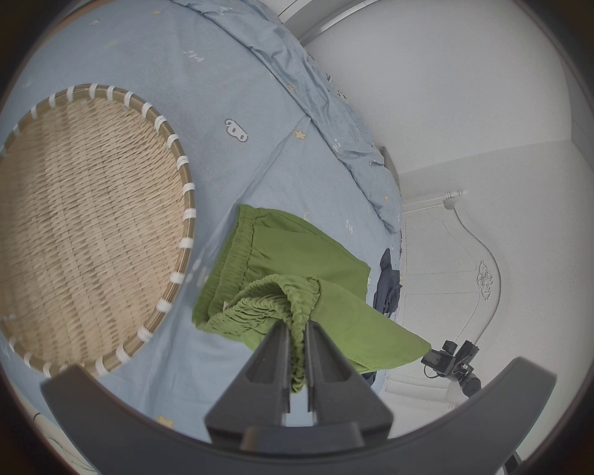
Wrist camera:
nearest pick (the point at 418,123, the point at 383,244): The point at 383,244
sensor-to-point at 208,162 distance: 210 millimetres
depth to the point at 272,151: 304 millimetres
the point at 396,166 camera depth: 1465 millimetres
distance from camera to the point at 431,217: 993 millimetres
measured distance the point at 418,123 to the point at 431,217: 858 millimetres
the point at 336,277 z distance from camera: 372 millimetres
